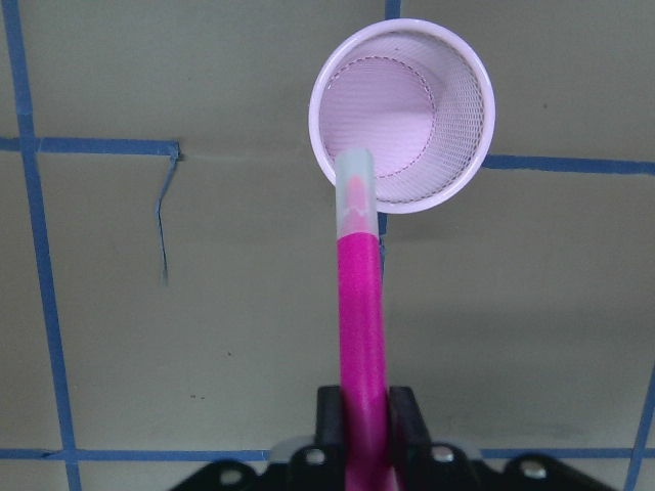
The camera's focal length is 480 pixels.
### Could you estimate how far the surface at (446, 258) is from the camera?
35.4cm

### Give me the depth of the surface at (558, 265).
35.9cm

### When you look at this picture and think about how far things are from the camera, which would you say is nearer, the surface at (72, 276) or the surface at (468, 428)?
the surface at (72, 276)

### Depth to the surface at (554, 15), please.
31.0cm

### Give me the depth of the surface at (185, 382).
37.3cm

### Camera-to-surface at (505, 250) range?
35.4cm

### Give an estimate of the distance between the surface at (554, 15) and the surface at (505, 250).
16.1cm

